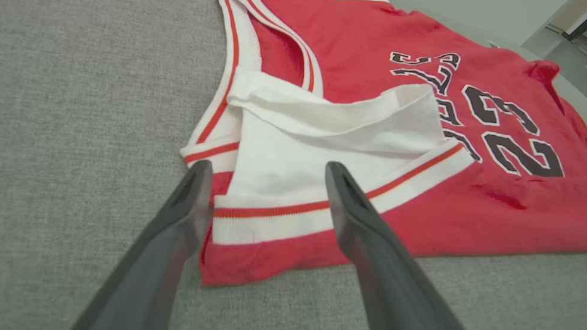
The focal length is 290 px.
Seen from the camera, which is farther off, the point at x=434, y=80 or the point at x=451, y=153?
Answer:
the point at x=434, y=80
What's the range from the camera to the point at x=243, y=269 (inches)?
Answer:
4.4 in
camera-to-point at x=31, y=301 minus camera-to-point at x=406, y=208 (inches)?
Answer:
-3.0 in
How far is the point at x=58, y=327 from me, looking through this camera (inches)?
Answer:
3.4 in
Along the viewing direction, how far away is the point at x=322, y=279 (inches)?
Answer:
5.2 in
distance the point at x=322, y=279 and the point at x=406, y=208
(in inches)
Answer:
2.4 in
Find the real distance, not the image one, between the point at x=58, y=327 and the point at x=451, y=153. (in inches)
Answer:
7.9 in
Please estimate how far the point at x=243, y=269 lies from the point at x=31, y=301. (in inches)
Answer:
2.8 in
